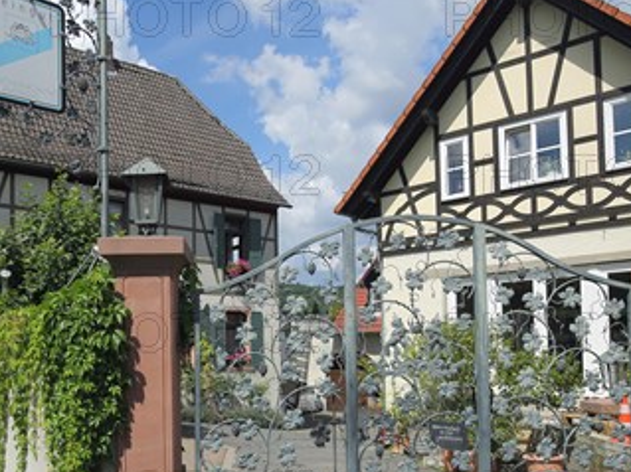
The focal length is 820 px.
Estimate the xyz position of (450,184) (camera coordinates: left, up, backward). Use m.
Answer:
(-2.35, 0.91, -14.64)

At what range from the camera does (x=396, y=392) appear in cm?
631

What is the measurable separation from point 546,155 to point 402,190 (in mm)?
2924

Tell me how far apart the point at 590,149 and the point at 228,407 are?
884cm

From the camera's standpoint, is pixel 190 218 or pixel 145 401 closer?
pixel 145 401

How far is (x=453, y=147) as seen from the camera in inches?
577

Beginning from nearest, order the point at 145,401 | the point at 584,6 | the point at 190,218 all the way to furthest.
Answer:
the point at 145,401
the point at 584,6
the point at 190,218

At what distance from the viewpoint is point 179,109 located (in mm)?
27641

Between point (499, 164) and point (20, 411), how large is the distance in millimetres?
9555

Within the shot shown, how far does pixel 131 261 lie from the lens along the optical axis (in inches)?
221

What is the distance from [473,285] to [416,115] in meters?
9.18

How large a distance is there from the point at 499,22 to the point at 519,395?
9.55 m

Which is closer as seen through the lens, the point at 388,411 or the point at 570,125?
the point at 388,411

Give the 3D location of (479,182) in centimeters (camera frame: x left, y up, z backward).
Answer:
(-275, 90, -1408)

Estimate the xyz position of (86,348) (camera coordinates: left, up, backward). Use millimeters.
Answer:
(1546, -760, -5390)

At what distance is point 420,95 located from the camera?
14742mm

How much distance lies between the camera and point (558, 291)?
19.5 ft

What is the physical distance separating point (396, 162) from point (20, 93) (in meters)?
9.58

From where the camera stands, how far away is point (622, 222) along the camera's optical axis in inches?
484

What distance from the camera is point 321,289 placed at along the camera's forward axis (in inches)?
237

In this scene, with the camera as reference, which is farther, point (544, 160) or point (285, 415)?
point (544, 160)

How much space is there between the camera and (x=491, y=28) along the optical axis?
46.5 ft

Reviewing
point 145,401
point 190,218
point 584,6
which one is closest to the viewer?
point 145,401
